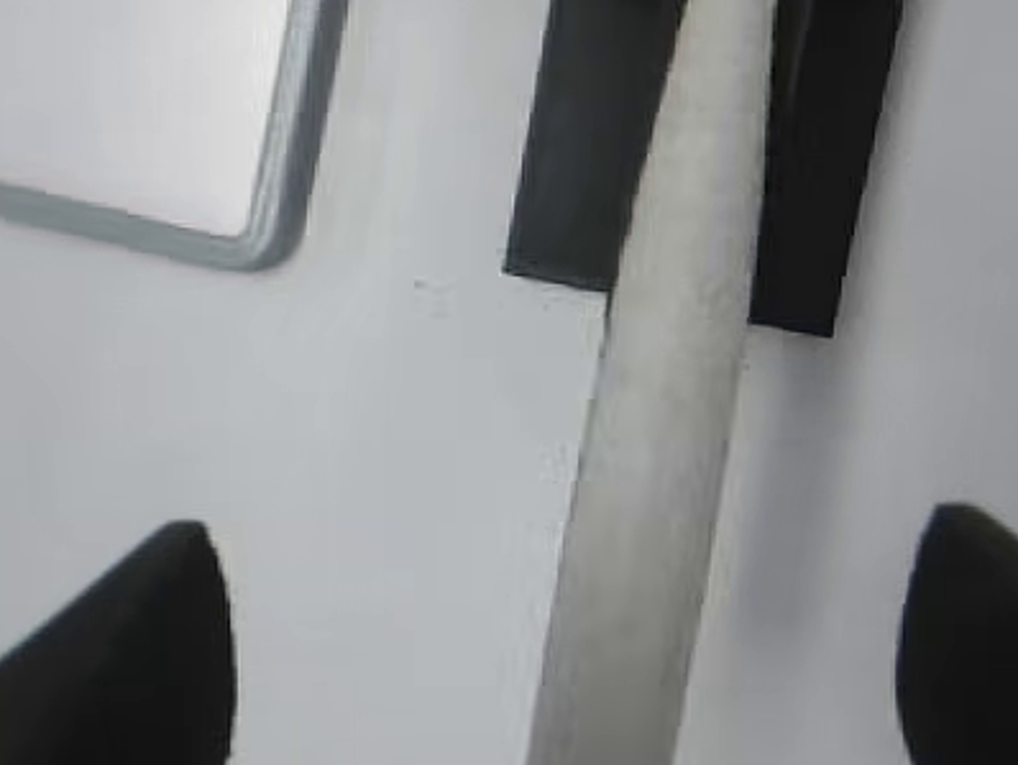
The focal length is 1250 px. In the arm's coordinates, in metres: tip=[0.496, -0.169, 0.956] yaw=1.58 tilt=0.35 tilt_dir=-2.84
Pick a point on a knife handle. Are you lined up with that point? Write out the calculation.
Knife handle: at (666, 402)
Spot straight below the gripper: (596, 525)
Offset right in the image ~ 0.008 m
Offset up in the image ~ 0.015 m
Image right, in the arm's axes = (cos(yaw), sin(yaw)) = (cos(1.58), sin(1.58)) = (-0.009, 1.000)
Image up, in the arm's axes = (-sin(yaw), cos(yaw)) = (-1.000, -0.009)
Move = offset right * image right + offset up * image up = 0.008 * (-0.009, 1.000) + 0.015 * (-1.000, -0.009) = (-0.015, 0.008) m
New position = tip + move = (0.496, -0.169) + (-0.015, 0.008) = (0.481, -0.161) m
Distance to move = sqrt((-0.015)**2 + 0.008**2) = 0.017 m
Lined up (within 0.02 m)? 0.017 < 0.02, so yes
